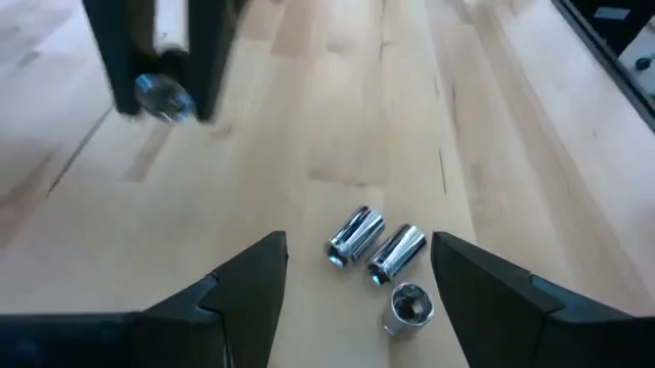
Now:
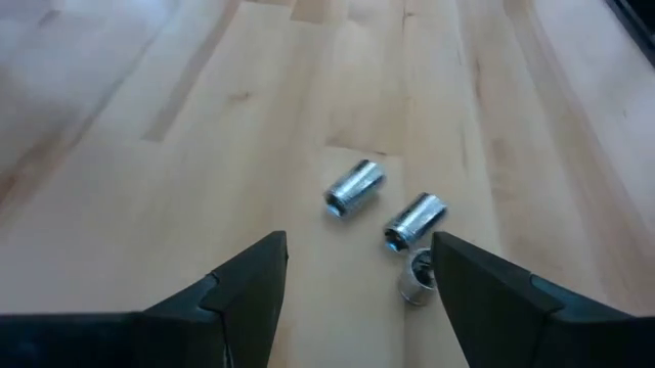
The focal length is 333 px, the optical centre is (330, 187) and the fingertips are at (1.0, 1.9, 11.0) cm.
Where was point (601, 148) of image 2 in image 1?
[576, 168]
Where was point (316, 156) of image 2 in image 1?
[300, 192]
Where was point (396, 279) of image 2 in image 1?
[379, 313]
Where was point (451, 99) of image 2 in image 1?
[430, 127]
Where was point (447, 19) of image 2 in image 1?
[423, 48]
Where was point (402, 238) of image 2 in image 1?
[384, 272]
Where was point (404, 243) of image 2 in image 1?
[386, 277]
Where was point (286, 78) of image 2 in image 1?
[267, 113]
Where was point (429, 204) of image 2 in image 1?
[410, 236]
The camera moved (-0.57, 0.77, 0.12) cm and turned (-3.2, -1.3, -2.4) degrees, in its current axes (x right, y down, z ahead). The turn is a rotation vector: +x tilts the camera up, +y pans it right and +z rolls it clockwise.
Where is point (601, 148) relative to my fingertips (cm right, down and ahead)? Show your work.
Same point in image 1: (576, 168)
Lens distortion: small
With the camera's turn undone = (576, 168) rotated by (3.2, 1.3, 2.4) degrees = (590, 159)
Shift in x = 590 - 601 = -11 px
Pixels from centre = 590 - 330 = 260 px
Depth = (focal length × move right - pixels from centre × move ahead) / shift = (333 × (-0.57) - 260 × 0.12) / (-11) = (-189.81 - 31.2) / (-11) = -221.01 / (-11) = 20.1 cm
Right of the camera ≈ 16.6 cm
Down from the camera ≈ -2.4 cm
Offset = (right, down, depth) - fingertips = (16.6, -2.4, 20.1) - (1.0, 1.9, 11.0) = (15.6, -4.3, 9.1) cm
If I closed now, would that point be between the fingertips? no
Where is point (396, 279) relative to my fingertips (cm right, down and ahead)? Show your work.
Same point in image 1: (379, 313)
Lens distortion: small
With the camera's turn undone = (379, 313) rotated by (3.2, 1.3, 2.4) degrees = (381, 295)
Shift in y = 295 - 279 = 16 px
Pixels from centre = 295 - 187 = 108 px
Depth = (focal length × move down - pixels from centre × move ahead) / shift = (333 × 0.77 - 108 × 0.12) / 16 = (256.41 - 12.96) / 16 = 243.45 / 16 = 15.2 cm
Right of the camera = (x - centre x) × depth / focal length = (396 - 330) × 15.2 / 333 = 3.0 cm
Down from the camera = (y - centre y) × depth / focal length = (279 - 187) × 15.2 / 333 = 4.2 cm
Offset = (right, down, depth) - fingertips = (3.0, 4.2, 15.2) - (1.0, 1.9, 11.0) = (2.0, 2.3, 4.2) cm
If I closed now, would that point be between the fingertips? no
